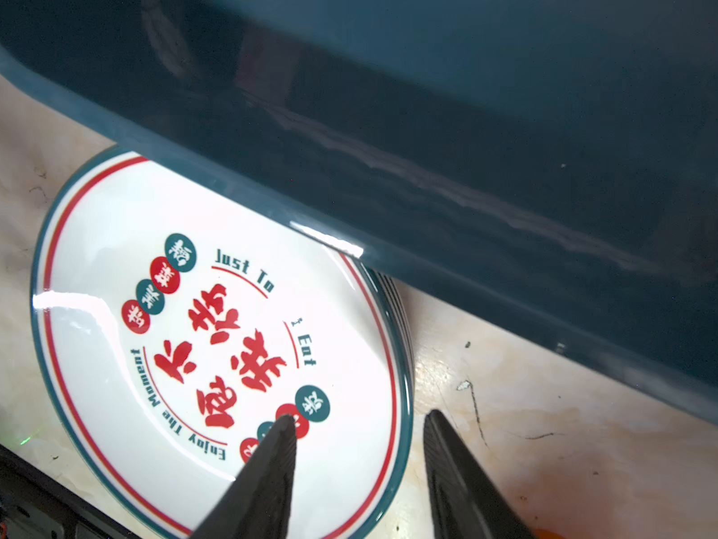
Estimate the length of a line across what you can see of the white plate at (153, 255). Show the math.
Real span ≈ 20.4 cm
Edge pixels: (32, 287), (403, 468)
Span in pixels = √((403 − 32)² + (468 − 287)²) = 413 px
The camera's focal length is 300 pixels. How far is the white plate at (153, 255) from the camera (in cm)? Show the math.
Depth = focal length × real span / span in pixels = 300 × 20.4 / 413 = 14.8 cm
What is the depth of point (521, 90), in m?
0.122
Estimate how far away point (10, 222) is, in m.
0.216
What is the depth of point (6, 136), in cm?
20.1
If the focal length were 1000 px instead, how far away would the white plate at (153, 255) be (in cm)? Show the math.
Depth = focal length × real span / span in pixels = 1000 × 20.4 / 413 = 49.4 cm
